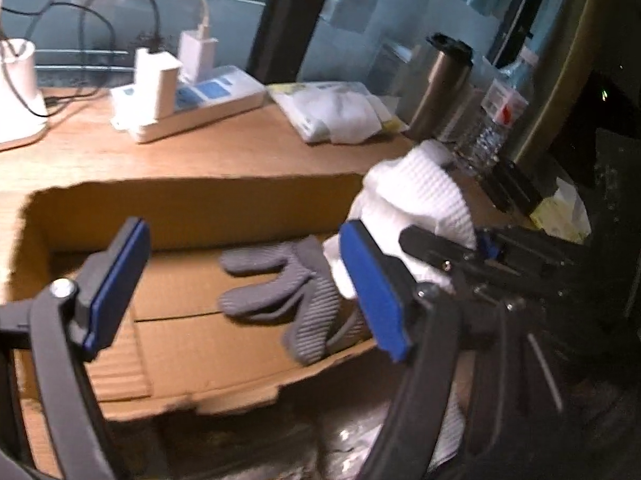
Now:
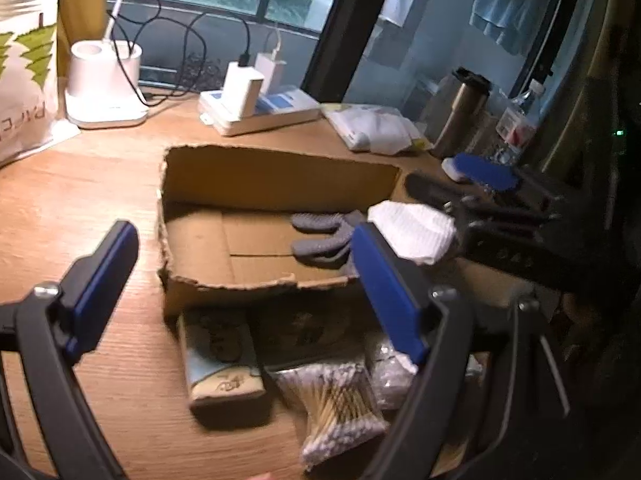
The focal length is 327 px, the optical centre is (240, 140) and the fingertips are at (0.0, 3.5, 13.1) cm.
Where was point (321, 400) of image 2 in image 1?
out of view
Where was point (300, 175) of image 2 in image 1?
[224, 204]
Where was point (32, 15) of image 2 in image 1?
out of view
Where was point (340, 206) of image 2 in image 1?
[290, 229]
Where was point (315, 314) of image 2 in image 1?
[237, 429]
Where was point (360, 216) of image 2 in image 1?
[315, 245]
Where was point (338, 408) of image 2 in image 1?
out of view
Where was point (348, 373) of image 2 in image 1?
out of view
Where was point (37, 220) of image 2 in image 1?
out of view
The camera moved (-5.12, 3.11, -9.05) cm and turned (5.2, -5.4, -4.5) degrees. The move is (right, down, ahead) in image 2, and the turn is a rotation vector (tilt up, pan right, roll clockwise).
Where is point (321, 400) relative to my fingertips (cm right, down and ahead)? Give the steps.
In image 1: out of view, so can't triangulate
Estimated depth ≈ 15.0 cm
Right of the camera ≈ 5.0 cm
Down from the camera ≈ 16.2 cm
Offset = (right, down, depth) - fingertips = (5.0, 16.2, 15.0) - (0.0, 3.5, 13.1) = (5.0, 12.7, 1.9) cm
Between the fingers? no
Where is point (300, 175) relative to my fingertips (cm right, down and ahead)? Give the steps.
In image 1: (224, 204)
Lens distortion: small
Without the rotation = (224, 204) rotated by (-5.2, 5.4, 4.5) degrees = (249, 235)
Shift in y = 235 - 175 = 60 px
Pixels from centre = 235 - 140 = 95 px
Depth = (focal length * move down - pixels from centre * move ahead) / shift = (327 * 3.11 - 95 * (-9.05)) / 60 = (1016.97 - (-859.75)) / 60 = 1876.72 / 60 = 31.3 cm
Right of the camera ≈ 5.9 cm
Down from the camera ≈ 3.4 cm
Offset = (right, down, depth) - fingertips = (5.9, 3.4, 31.3) - (0.0, 3.5, 13.1) = (5.9, -0.1, 18.2) cm
Between the fingers? no
